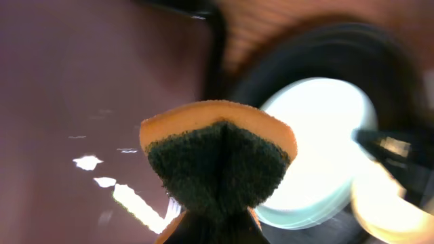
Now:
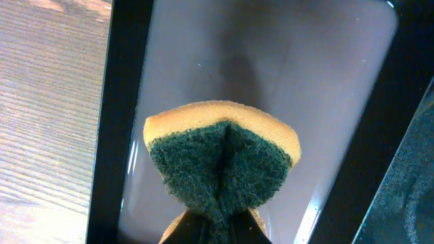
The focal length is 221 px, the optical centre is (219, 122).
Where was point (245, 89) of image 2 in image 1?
[95, 93]
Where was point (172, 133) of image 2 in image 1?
moved
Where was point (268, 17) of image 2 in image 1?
[105, 28]
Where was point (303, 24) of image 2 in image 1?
[138, 34]
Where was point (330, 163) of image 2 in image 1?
hidden
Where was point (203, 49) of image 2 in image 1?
[42, 58]
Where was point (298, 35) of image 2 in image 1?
[135, 43]
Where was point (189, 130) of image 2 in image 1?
moved
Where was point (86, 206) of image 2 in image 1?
out of view
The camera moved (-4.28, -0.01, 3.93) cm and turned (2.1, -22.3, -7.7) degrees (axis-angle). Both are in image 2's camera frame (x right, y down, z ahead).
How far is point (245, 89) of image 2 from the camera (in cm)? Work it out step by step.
Same point in image 1: (95, 93)
Lens distortion: small
With the camera's turn undone = (95, 93) rotated by (-2.1, 22.3, 7.7) degrees = (196, 95)
Parallax in x = 196 - 245 = -49 px
Pixels from centre = 196 - 219 = -23 px
Depth = (focal length × move right - pixels from centre × move ahead) / parallax = (221 × (-4.28) - (-23) × 3.93) / (-49) = (-945.88 - (-90.39)) / (-49) = -855.49 / (-49) = 17.5 cm
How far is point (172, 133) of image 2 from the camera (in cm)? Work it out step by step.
Same point in image 1: it moved, so can't triangulate
Estimated depth ≈ 7.5 cm
